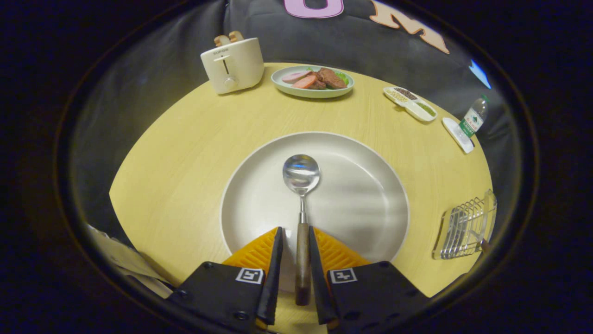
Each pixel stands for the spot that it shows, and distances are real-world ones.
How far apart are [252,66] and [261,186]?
339 mm

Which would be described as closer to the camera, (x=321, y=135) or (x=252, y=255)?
(x=252, y=255)

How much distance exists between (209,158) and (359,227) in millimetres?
250

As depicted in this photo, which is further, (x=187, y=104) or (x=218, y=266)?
(x=187, y=104)

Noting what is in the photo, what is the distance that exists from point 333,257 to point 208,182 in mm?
203

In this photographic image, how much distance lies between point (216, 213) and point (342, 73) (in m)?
0.484

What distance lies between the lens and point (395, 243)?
0.126 meters

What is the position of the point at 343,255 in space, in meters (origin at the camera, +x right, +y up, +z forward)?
(0.032, -0.067, 0.090)

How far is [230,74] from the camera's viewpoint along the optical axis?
0.869ft

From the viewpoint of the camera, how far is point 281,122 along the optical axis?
0.844ft

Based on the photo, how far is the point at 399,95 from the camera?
31.0cm

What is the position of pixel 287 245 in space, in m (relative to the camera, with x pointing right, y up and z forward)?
(-0.013, -0.091, 0.148)

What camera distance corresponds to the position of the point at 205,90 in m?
0.371

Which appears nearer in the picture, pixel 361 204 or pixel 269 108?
pixel 361 204

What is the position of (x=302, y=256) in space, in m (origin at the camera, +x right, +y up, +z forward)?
(0.003, -0.085, 0.116)

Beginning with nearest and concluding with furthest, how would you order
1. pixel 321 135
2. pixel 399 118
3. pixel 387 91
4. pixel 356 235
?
pixel 356 235
pixel 321 135
pixel 399 118
pixel 387 91

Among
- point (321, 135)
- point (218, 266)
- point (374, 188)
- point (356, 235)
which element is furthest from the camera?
point (321, 135)

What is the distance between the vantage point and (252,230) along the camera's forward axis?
156 millimetres

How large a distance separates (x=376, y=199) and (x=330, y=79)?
33.1 centimetres

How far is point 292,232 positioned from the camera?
157 mm

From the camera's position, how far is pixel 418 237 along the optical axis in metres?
0.147

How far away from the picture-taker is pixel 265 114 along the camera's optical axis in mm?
271

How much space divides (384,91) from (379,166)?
1.025 ft
